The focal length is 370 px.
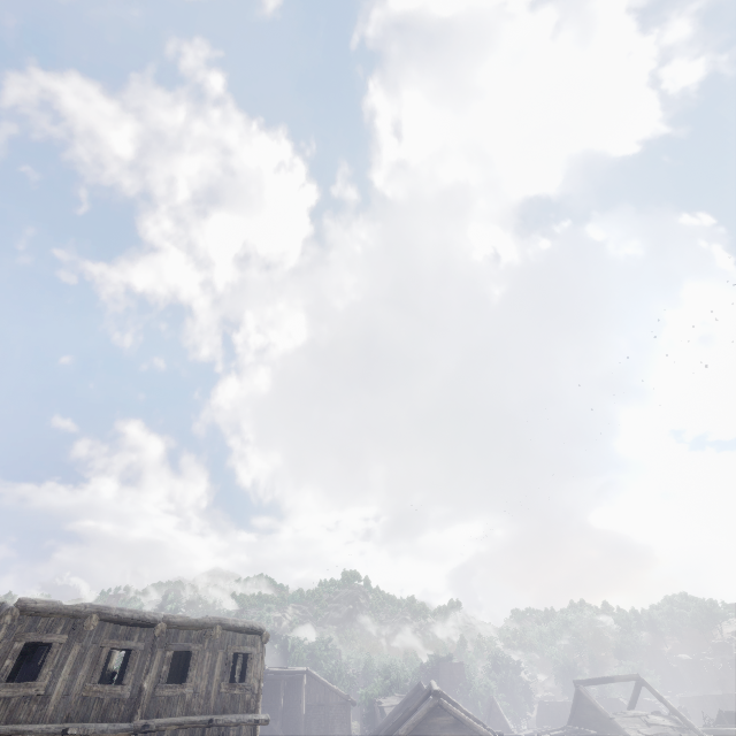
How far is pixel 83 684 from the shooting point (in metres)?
11.3

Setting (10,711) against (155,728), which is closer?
(10,711)

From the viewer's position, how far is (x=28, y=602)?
37.2ft

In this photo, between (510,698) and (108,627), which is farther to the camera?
(510,698)

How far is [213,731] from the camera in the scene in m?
12.8

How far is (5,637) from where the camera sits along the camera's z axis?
35.0 feet

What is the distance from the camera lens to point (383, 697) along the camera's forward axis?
1710 inches

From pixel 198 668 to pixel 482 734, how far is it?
15.6 meters

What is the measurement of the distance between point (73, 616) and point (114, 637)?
4.98 ft

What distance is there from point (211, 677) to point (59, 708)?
15.1ft

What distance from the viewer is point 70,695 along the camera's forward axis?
11.0 m

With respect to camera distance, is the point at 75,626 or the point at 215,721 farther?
the point at 215,721

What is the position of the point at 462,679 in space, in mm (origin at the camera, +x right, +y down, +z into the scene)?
(15404, 50507, 59750)

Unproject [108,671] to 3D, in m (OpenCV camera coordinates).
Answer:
(-10.46, 12.22, 14.84)

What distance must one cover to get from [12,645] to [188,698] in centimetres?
577

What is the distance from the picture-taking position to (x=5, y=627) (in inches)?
423

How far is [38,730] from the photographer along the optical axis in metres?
10.1

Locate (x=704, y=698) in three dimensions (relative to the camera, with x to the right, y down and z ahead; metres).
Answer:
(47.30, 46.49, 51.75)

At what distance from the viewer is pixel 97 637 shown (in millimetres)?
12055

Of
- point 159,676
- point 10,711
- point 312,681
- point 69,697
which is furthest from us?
point 312,681

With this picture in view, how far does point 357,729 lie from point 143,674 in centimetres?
6753

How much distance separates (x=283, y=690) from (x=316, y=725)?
16.8 ft

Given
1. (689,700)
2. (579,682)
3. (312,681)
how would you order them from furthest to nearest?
(689,700) > (312,681) > (579,682)
